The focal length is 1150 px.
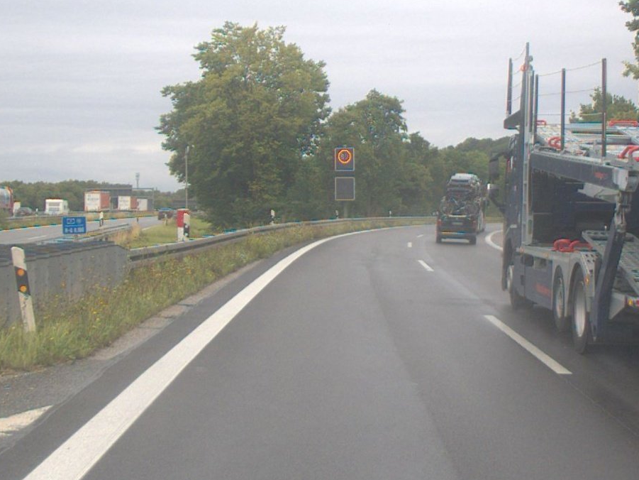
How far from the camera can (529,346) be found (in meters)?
13.4

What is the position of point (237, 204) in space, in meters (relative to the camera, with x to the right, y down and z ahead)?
(-3.68, -1.53, 51.41)

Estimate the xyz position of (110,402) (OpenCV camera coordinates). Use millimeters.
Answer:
(-1605, 1194, 8894)

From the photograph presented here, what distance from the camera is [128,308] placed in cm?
1473

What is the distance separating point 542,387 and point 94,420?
13.7 feet

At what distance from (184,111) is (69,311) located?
1811 inches

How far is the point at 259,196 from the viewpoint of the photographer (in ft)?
171

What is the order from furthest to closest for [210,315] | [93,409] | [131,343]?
[210,315]
[131,343]
[93,409]

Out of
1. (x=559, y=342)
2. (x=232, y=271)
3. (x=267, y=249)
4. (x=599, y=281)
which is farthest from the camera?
(x=267, y=249)

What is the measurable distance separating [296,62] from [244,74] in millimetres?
2455

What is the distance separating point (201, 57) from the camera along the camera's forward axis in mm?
52894

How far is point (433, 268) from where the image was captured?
1208 inches

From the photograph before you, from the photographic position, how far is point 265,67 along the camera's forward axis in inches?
1966

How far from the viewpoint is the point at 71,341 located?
1112cm

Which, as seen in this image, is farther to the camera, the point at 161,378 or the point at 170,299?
the point at 170,299

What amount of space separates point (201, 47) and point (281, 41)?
4676 mm

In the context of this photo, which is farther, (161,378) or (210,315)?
(210,315)

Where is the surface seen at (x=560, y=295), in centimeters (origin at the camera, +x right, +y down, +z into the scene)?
(294, 64, 1396)

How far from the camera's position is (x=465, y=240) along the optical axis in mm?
53218

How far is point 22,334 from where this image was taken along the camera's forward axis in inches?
432

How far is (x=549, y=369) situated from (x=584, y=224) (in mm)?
5872

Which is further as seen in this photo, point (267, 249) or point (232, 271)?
point (267, 249)

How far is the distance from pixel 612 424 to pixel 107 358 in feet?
16.8
